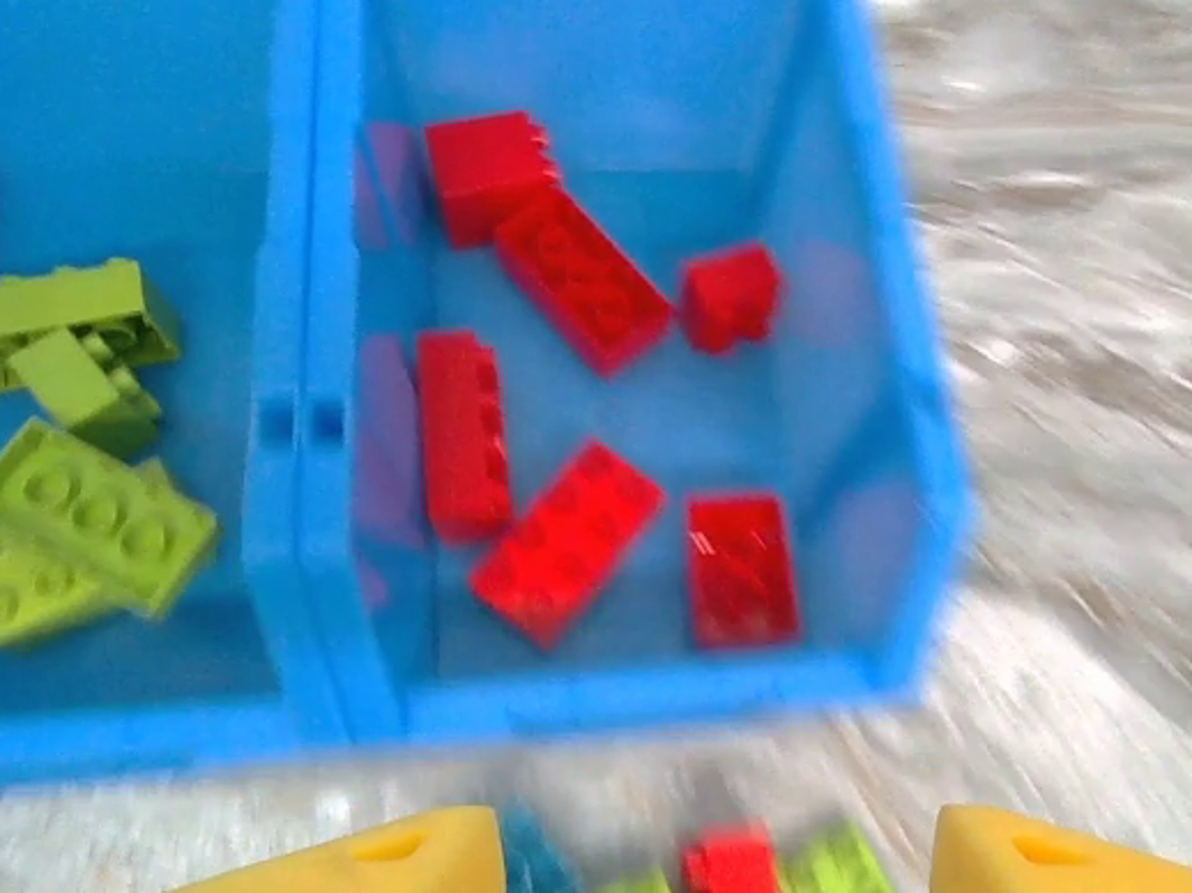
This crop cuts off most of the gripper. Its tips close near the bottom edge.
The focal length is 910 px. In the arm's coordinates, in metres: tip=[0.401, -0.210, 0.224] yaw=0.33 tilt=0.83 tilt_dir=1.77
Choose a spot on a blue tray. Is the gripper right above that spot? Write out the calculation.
Blue tray: pixel (650, 696)
Spot straight below the gripper: (623, 865)
Offset right in the picture ≈ 0.003 m
Offset up in the picture ≈ 0.042 m
Picture right, in the arm's axes = (cos(yaw), sin(yaw)) = (cos(0.33), sin(0.33)) = (0.946, 0.324)
Picture up, in the arm's axes = (-sin(yaw), cos(yaw)) = (-0.324, 0.946)
Move = offset right × picture right + offset up × picture up = 0.003 × (0.946, 0.324) + 0.042 × (-0.324, 0.946) = (-0.011, 0.041) m
Goal = tip + move = (0.401, -0.210) + (-0.011, 0.041) = (0.390, -0.169) m
Distance to move = √((-0.011)² + 0.041²) = 0.042 m
Lined up (within 0.02 m)? 0.042 ≥ 0.02, so no
